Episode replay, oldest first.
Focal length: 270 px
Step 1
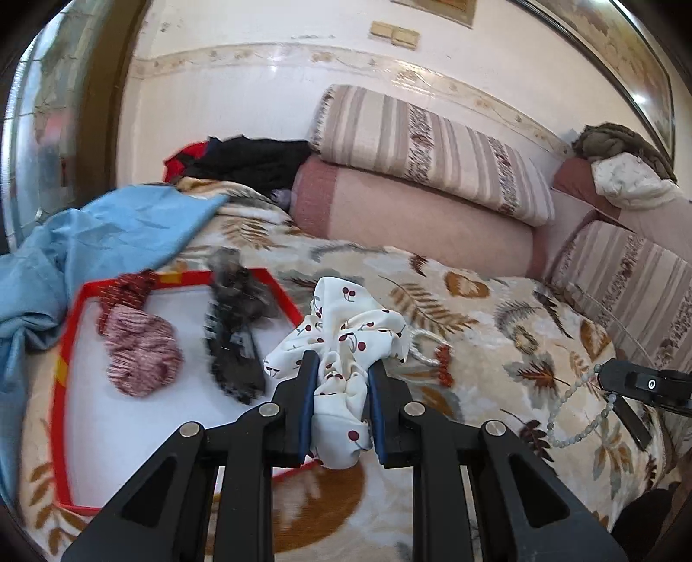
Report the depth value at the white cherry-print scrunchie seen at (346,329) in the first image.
The depth is 11.8 centimetres.
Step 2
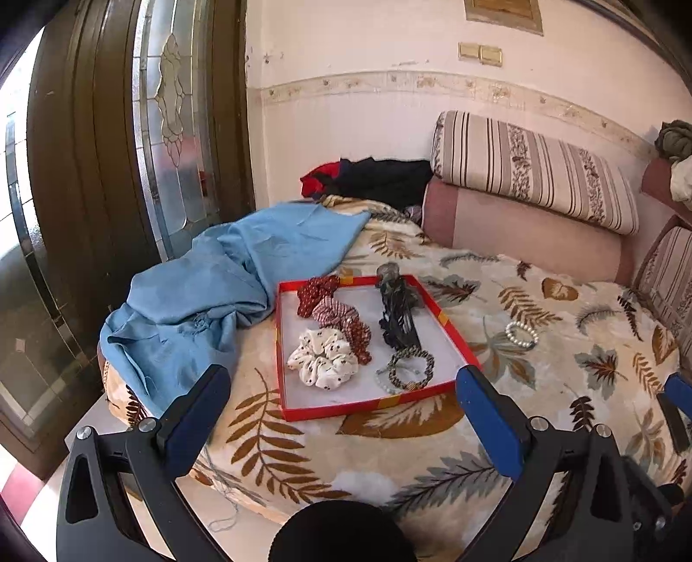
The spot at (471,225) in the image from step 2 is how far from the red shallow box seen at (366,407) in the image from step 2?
I get 63.7 centimetres.
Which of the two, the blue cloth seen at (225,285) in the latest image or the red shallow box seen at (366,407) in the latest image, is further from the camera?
The blue cloth lies farther out.
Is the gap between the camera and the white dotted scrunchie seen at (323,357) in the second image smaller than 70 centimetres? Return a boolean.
true
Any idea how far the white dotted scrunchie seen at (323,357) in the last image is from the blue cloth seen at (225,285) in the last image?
Best guess: 21.2 centimetres.
